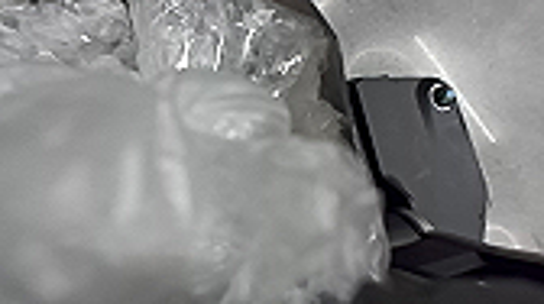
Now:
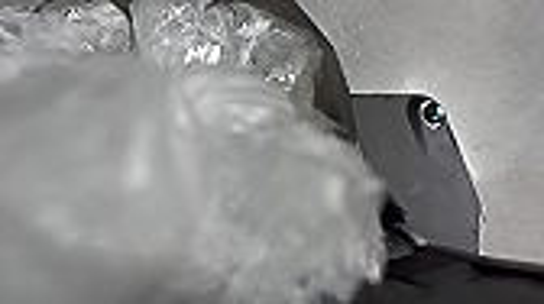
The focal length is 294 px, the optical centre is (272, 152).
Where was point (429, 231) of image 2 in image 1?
[435, 216]
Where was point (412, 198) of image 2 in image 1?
[419, 183]
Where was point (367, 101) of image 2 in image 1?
[375, 84]
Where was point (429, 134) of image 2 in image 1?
[438, 118]
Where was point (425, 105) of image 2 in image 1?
[435, 88]
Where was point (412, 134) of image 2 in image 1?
[422, 118]
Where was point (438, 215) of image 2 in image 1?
[445, 199]
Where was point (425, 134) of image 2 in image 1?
[435, 118]
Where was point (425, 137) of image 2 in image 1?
[435, 121]
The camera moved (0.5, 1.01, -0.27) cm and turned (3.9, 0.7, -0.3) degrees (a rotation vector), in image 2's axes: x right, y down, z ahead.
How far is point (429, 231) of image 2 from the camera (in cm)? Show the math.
Same point in image 1: (435, 216)
Lens distortion: small
With the camera's turn undone = (435, 216) rotated by (-3.9, -0.7, 0.3) degrees = (433, 238)
Disparity in y = 238 - 231 = 7 px, too small to triangulate
Depth by eye: about 53.0 cm
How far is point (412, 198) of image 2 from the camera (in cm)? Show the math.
Same point in image 1: (419, 183)
Lens distortion: small
With the camera's turn undone = (419, 183) rotated by (-3.9, -0.7, 0.3) degrees = (416, 204)
Disparity in y = 204 - 198 = 6 px, too small to triangulate
Depth by eye: about 54.1 cm
